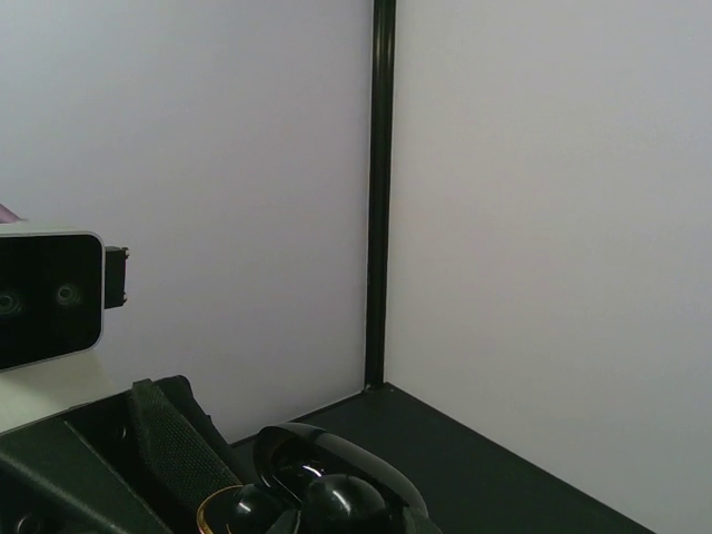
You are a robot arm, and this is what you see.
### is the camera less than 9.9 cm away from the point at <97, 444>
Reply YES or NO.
NO

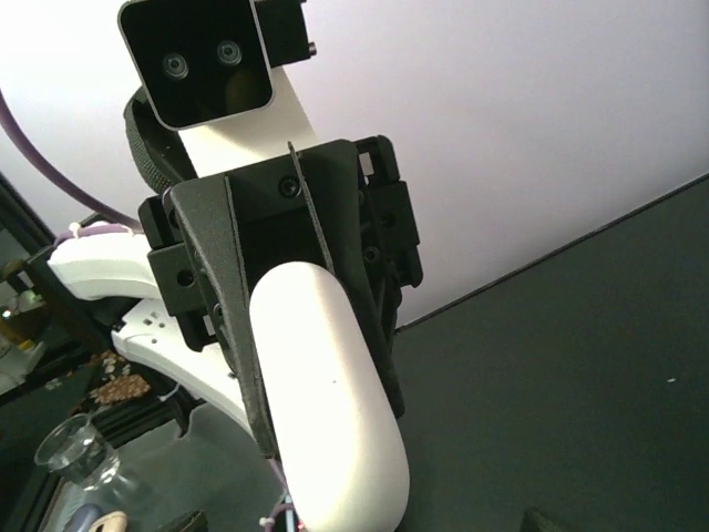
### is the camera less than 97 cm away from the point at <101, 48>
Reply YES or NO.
YES

